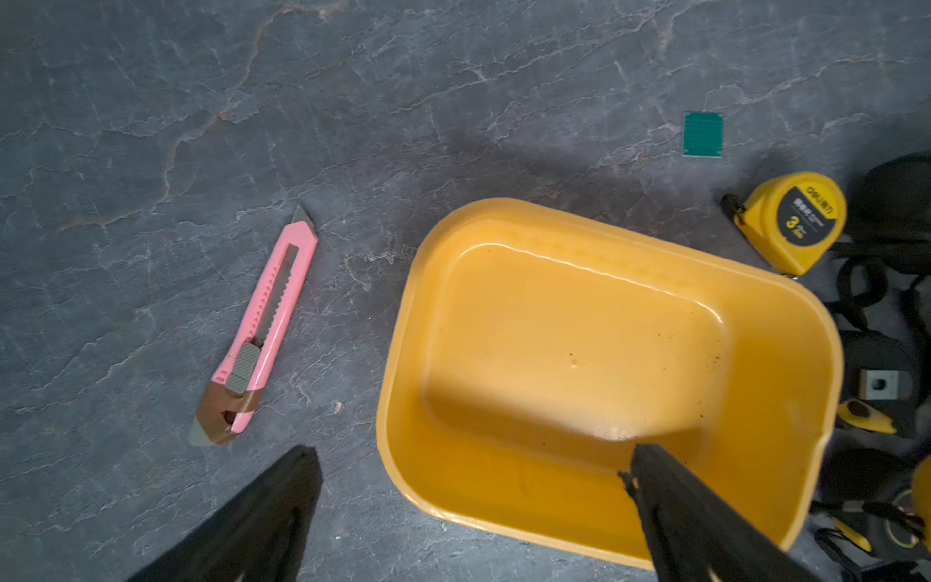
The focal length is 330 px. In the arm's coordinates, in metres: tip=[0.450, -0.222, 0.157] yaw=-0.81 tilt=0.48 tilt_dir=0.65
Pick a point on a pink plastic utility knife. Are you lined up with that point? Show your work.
Pink plastic utility knife: pixel (262, 322)
Spot straight below the gripper: (458, 360)
Offset right in the picture ≈ -0.134 m
Offset up in the picture ≈ 0.028 m
Picture right, in the arm's axes = (cos(yaw), sin(yaw)) = (cos(-0.81), sin(-0.81)) = (0.689, -0.724)
Picture up, in the arm's axes = (-sin(yaw), cos(yaw)) = (0.724, 0.689)
Move = offset right × picture right + offset up × picture up = -0.134 × (0.689, -0.724) + 0.028 × (0.724, 0.689) = (-0.072, 0.116) m
Goal = tip + move = (0.450, -0.222) + (-0.072, 0.116) = (0.378, -0.106) m
Distance to move = √((-0.072)² + 0.116²) = 0.137 m
Lined up (within 0.02 m)? 0.137 ≥ 0.02, so no
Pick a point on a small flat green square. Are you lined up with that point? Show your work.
Small flat green square: pixel (703, 133)
Spot straight below the gripper: (458, 360)
Offset right in the picture ≈ 0.179 m
Offset up in the picture ≈ 0.152 m
Picture right, in the arm's axes = (cos(yaw), sin(yaw)) = (cos(-0.81), sin(-0.81)) = (0.689, -0.724)
Picture up, in the arm's axes = (-sin(yaw), cos(yaw)) = (0.724, 0.689)
Move = offset right × picture right + offset up × picture up = 0.179 × (0.689, -0.724) + 0.152 × (0.724, 0.689) = (0.233, -0.025) m
Goal = tip + move = (0.450, -0.222) + (0.233, -0.025) = (0.683, -0.247) m
Distance to move = √(0.233² + (-0.025)²) = 0.234 m
Lined up (within 0.02 m)? 0.234 ≥ 0.02, so no
